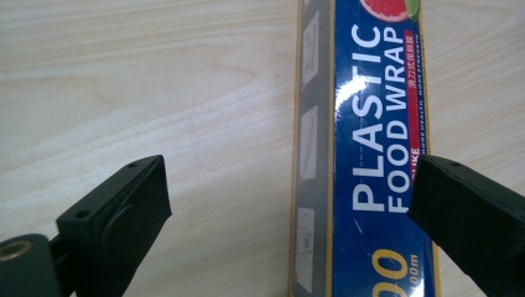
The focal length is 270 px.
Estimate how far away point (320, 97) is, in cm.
13.0
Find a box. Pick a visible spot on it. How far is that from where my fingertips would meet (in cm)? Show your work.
Where the fingertips would meet: at (285, 166), depth ≈ 11.4 cm
Box: at (363, 254), depth ≈ 10.6 cm
Forward = object depth − fingertip depth = 10.6 − 11.4 = -0.8 cm
Right of the fingertips ≈ 3.0 cm
Down from the fingertips ≈ 3.4 cm
Total distance = √(forward² + right² + down²) = √((-0.8)² + 3.0² + 3.4²) = 4.6 cm
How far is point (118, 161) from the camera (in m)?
0.140
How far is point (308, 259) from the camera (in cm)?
12.5
